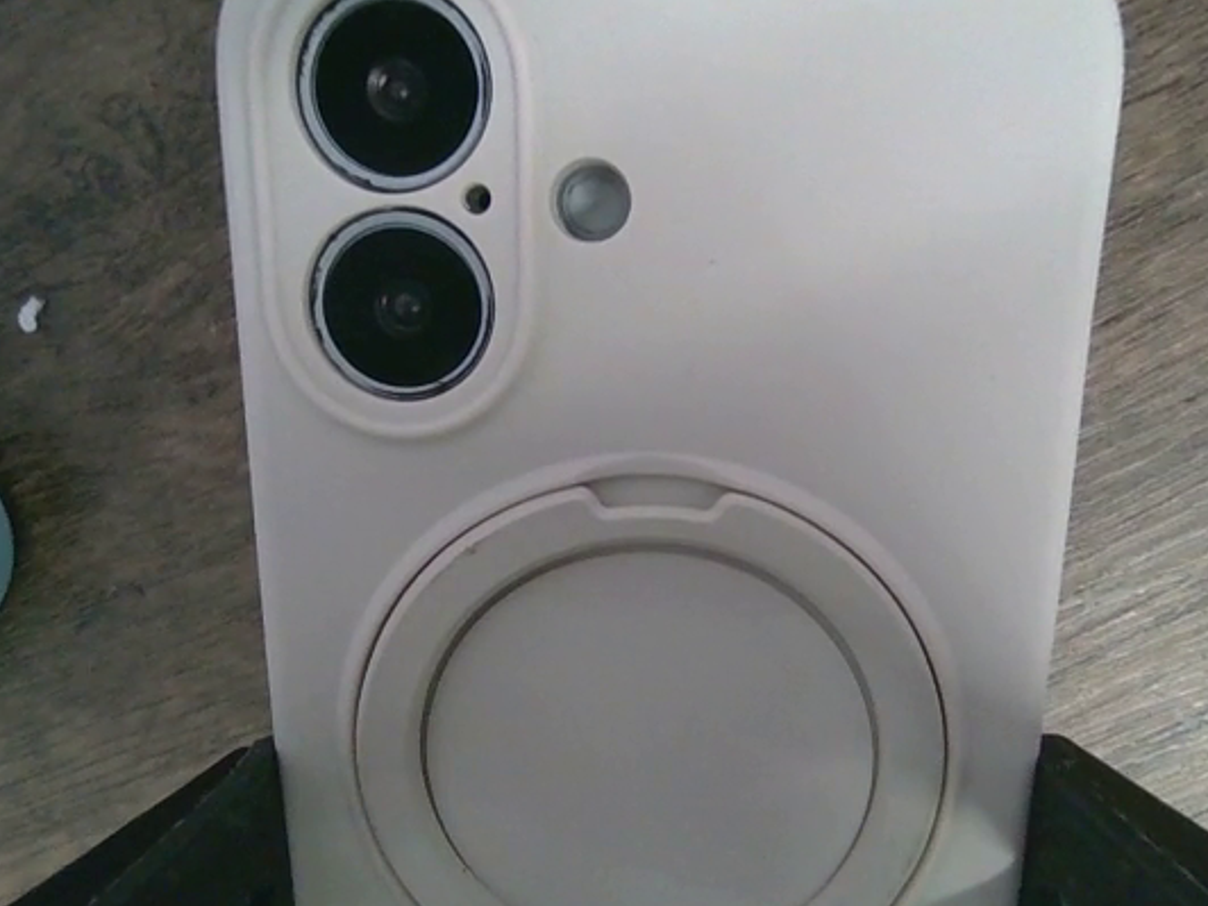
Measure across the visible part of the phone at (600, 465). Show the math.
True size ~ 7.4 cm
Opposite edges: (250, 465), (1072, 465)
Size in the image = 1072 - 250 = 822 px
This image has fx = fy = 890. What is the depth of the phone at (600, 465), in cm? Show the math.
Depth = focal length * true size / size in the image = 890 * 7.4 / 822 = 8.0 cm
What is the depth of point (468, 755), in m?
0.085
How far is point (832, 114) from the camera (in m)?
0.072
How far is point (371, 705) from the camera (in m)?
0.083
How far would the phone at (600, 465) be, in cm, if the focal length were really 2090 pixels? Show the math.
Depth = focal length * true size / size in the image = 2090 * 7.4 / 822 = 18.8 cm
